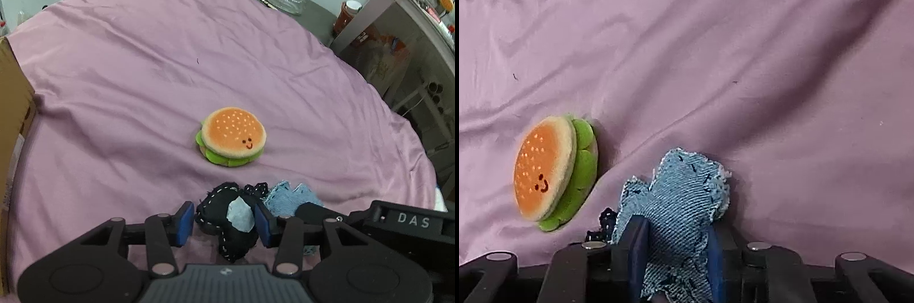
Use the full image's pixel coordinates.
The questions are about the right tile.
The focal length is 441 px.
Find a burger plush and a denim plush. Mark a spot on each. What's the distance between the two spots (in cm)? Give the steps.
Burger plush: pixel (551, 174), depth ≈ 20.3 cm
Denim plush: pixel (680, 203), depth ≈ 14.0 cm
Difference in the image plane ≈ 6.1 cm
Depth difference = 20.3 - 14.0 = 6.3 cm
Distance = √(difference in the image plane² + depth difference²) = √(6.1² + 6.3²) = 8.8 cm
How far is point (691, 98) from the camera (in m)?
0.181
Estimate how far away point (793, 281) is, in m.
0.080
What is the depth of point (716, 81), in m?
0.172
